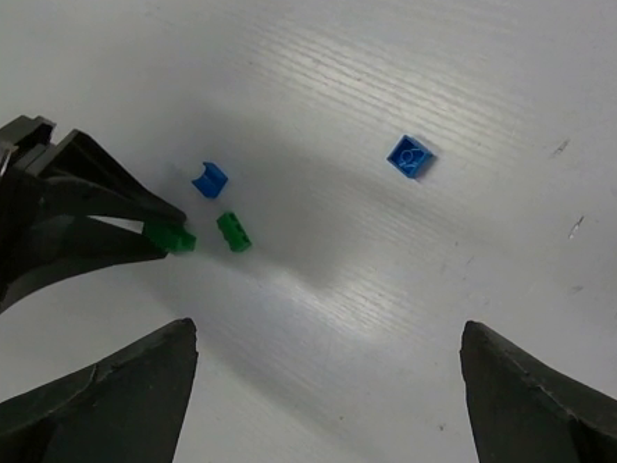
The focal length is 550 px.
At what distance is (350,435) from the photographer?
303 mm

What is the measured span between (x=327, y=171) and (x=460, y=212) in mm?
79

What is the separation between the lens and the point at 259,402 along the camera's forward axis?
334mm

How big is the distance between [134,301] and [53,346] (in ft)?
0.32

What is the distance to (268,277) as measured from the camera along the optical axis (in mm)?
328

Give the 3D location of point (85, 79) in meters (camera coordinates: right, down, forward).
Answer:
(-0.157, -0.106, 0.403)

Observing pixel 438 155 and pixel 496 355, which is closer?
pixel 496 355

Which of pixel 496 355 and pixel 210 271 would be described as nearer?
pixel 496 355

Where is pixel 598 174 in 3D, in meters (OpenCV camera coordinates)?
(0.131, -0.026, 0.239)

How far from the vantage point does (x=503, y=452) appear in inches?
4.02

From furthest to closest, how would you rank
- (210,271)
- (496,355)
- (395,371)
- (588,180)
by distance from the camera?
(210,271) > (395,371) > (588,180) > (496,355)

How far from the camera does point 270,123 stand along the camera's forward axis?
0.33 m

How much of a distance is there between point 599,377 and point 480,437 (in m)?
0.15

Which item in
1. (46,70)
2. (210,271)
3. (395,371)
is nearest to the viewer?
(395,371)

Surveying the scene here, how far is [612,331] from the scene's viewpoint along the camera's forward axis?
9.30 inches

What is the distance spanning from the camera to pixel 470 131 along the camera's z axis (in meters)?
0.27

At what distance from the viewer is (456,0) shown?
27.1 cm

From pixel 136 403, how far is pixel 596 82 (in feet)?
0.76

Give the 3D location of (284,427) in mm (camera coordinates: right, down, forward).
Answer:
(-15, 118, 325)

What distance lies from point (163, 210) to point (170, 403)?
8.58 inches

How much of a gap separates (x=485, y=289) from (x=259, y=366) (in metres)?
0.15

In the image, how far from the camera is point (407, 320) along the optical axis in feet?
0.94
